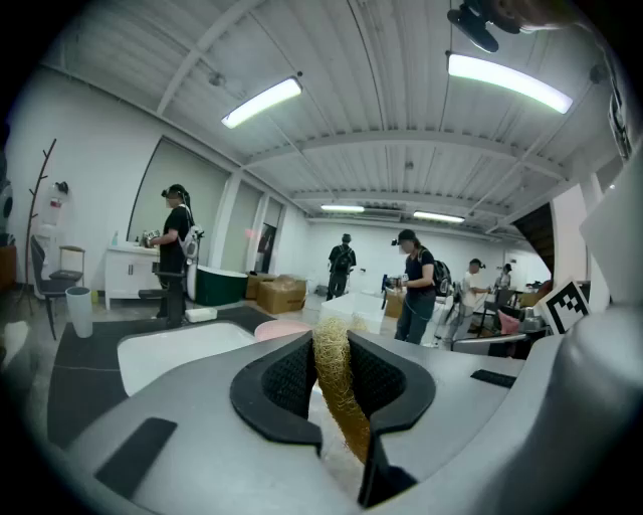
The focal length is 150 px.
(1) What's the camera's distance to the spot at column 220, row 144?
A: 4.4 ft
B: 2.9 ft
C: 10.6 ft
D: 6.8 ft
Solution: D
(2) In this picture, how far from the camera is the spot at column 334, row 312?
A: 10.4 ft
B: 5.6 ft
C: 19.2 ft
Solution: B
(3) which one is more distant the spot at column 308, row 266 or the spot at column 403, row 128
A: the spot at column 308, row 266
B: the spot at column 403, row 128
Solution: A
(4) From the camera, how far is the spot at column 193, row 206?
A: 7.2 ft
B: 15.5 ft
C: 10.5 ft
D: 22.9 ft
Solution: A
